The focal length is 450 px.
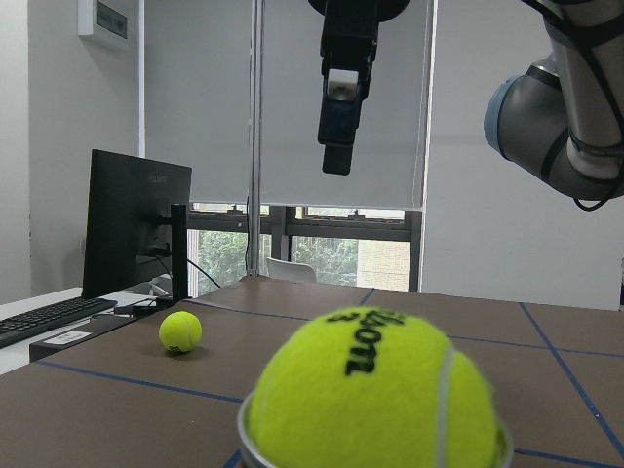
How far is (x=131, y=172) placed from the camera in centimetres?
107.1

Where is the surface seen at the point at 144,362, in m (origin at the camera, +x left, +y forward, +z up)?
(0.263, 0.712, -0.199)

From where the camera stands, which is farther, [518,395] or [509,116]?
[518,395]

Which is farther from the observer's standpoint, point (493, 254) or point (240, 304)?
point (493, 254)

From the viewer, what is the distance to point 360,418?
148 mm

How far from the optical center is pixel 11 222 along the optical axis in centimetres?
210.7

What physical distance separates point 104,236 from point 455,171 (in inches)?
73.49

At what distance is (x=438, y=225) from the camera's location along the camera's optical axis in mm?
2414

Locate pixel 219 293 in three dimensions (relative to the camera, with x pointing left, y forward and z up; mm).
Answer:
(242, 1189, -152)

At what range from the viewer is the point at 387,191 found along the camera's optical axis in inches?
99.28

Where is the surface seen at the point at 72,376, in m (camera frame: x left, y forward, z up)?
(0.344, 0.648, -0.202)

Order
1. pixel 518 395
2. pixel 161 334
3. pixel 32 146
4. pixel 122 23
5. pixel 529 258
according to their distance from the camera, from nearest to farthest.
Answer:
pixel 518 395, pixel 161 334, pixel 32 146, pixel 529 258, pixel 122 23

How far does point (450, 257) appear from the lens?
2.406m

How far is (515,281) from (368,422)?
2421 mm

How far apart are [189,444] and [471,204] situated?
7.023 ft

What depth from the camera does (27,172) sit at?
2071mm

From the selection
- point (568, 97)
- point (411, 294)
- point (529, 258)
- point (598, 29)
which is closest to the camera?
point (598, 29)

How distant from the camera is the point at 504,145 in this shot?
554 mm

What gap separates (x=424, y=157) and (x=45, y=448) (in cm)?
225.1

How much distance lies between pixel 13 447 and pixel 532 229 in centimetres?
233.2

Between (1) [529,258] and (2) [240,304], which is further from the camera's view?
(1) [529,258]

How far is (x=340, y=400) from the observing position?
0.490ft

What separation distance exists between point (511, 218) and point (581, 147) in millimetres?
2010
